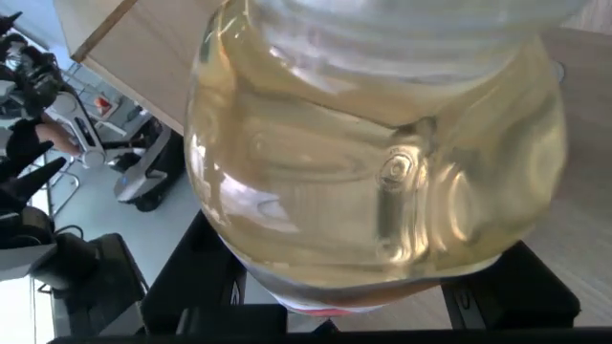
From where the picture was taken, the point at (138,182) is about 1.69 m away.
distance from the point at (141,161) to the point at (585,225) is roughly 1.89 m
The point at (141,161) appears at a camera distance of 1.76 m.
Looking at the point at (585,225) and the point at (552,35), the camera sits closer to the point at (585,225).
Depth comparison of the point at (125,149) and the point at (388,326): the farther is the point at (125,149).
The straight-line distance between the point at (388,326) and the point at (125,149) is 1.84 m.
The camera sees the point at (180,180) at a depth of 1.87 m.
